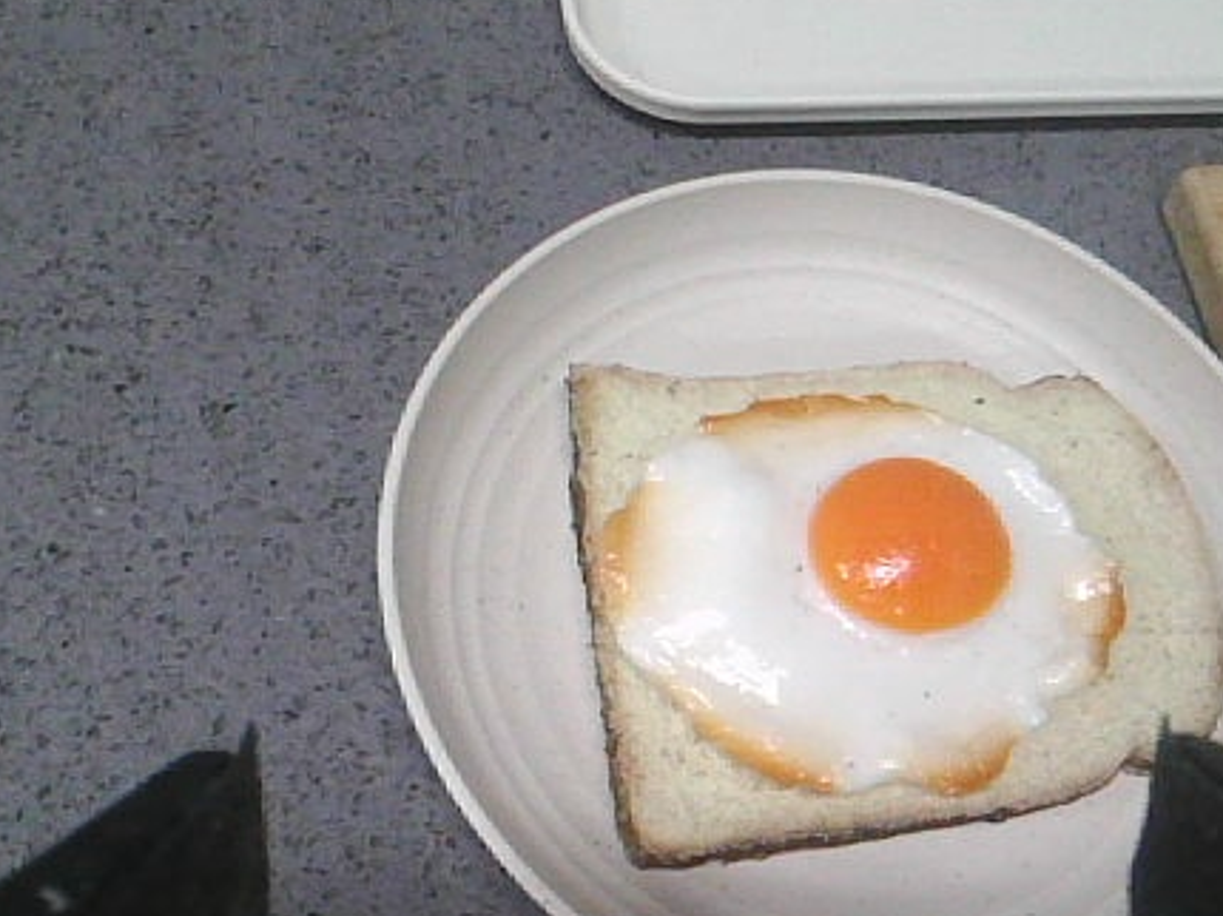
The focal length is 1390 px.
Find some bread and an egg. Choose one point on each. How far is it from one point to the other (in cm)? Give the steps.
Bread: pixel (698, 806), depth ≈ 26.2 cm
Egg: pixel (848, 578), depth ≈ 27.9 cm
Gap in the image plane ≈ 5.2 cm
Depth gap = 27.9 − 26.2 = 1.7 cm
Distance = √(gap in the image plane² + depth gap²) = √(5.2² + 1.7²) = 5.5 cm
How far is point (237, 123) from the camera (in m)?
0.347
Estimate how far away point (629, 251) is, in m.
0.323
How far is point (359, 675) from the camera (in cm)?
28.2
